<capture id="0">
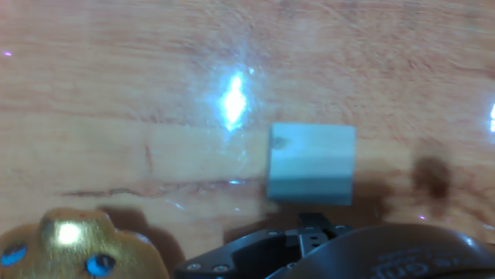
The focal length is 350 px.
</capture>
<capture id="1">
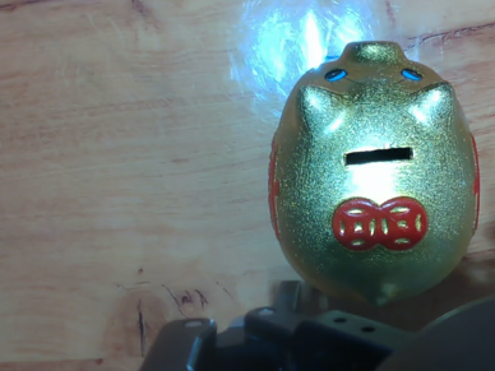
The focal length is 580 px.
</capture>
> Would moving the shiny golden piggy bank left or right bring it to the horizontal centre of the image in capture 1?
left
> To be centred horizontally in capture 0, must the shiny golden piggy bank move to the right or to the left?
right
